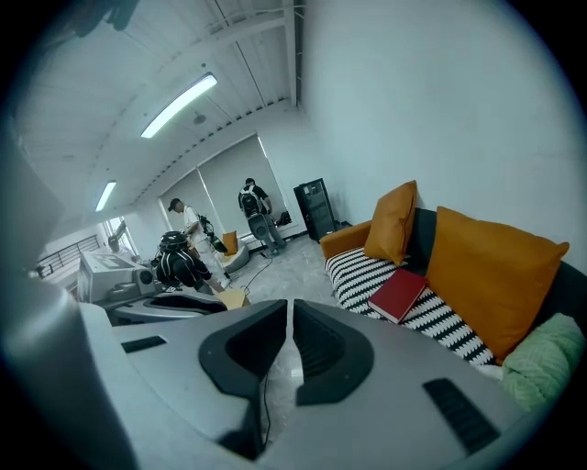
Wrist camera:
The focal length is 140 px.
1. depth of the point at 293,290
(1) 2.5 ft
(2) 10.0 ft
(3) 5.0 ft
(3) 5.0 ft
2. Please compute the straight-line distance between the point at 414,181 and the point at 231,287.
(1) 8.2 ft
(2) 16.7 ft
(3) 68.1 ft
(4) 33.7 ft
(1) 8.2 ft
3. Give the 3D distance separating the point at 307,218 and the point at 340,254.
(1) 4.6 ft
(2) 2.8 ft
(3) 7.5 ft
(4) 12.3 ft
(1) 4.6 ft
